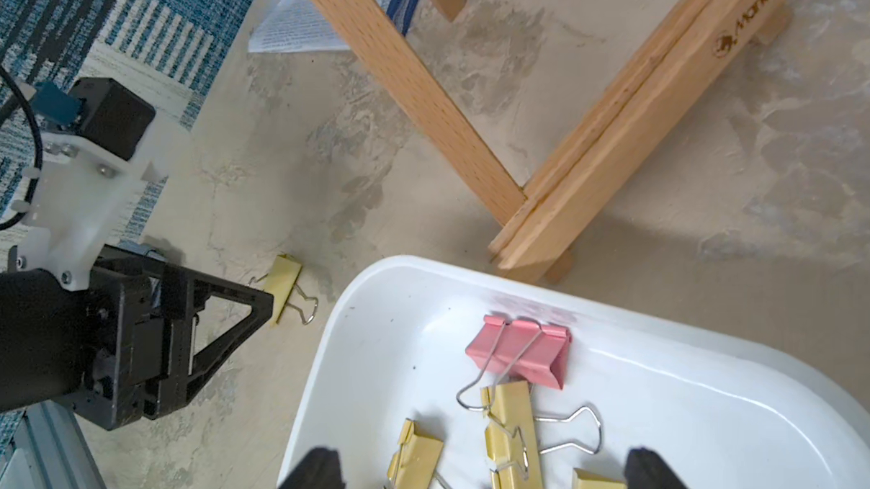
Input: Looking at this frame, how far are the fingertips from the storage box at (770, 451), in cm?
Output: approximately 16.3 centimetres
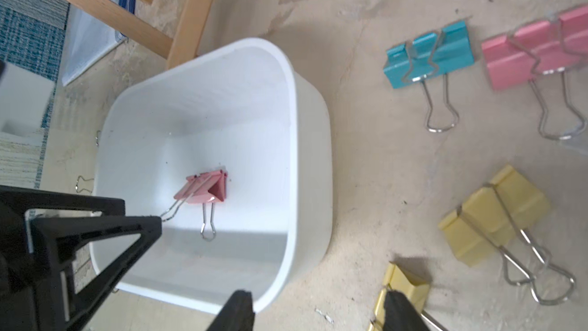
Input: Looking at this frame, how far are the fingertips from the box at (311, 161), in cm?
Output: approximately 10.1 centimetres
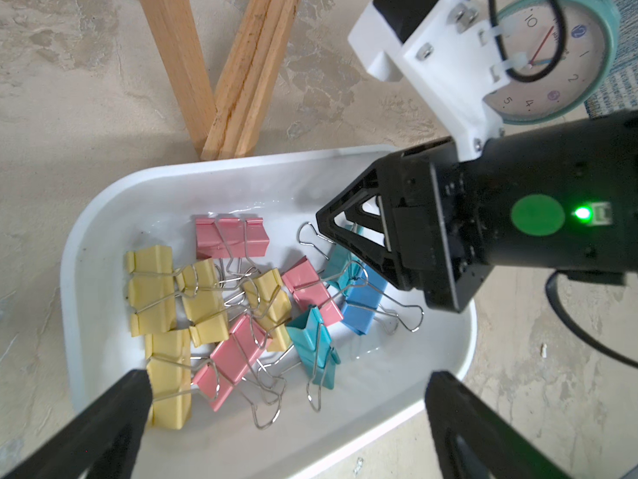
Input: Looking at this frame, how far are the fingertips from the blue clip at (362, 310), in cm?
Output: approximately 14.9 centimetres
